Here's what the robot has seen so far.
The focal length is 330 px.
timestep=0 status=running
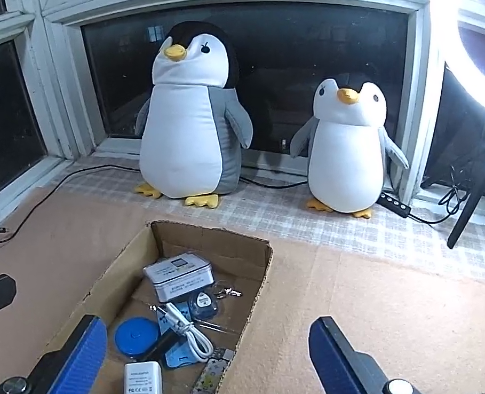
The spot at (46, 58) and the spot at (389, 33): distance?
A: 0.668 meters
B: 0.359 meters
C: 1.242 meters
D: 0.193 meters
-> A
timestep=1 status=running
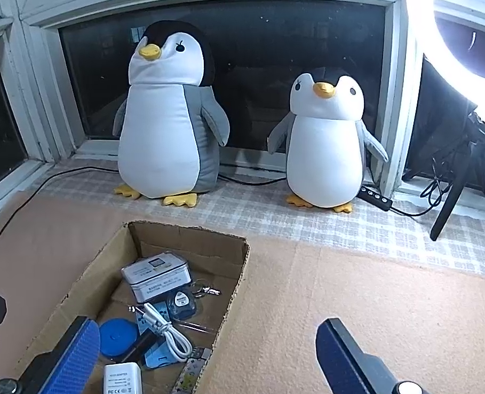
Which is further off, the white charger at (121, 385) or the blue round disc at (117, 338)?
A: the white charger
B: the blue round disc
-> B
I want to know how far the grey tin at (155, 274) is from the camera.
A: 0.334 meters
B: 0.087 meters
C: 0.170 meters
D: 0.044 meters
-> A
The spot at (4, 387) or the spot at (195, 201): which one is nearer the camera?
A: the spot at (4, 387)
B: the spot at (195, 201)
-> A
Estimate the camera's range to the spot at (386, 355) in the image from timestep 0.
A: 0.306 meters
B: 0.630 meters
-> A
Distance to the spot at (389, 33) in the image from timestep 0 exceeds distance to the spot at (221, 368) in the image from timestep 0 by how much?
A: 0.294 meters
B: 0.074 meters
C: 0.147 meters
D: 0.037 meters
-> C
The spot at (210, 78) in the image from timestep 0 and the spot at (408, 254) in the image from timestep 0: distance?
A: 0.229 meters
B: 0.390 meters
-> B
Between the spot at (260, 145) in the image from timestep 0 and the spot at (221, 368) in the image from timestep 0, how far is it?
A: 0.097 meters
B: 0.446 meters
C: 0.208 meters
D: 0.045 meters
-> B
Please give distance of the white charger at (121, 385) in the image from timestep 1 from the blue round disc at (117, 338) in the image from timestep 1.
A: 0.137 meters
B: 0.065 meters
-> B
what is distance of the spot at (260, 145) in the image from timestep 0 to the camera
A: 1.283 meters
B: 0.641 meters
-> B
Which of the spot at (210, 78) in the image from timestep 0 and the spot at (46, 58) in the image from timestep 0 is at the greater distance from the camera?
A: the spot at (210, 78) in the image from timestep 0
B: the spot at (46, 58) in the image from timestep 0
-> B
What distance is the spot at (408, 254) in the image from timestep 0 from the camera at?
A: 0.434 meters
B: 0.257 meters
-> A
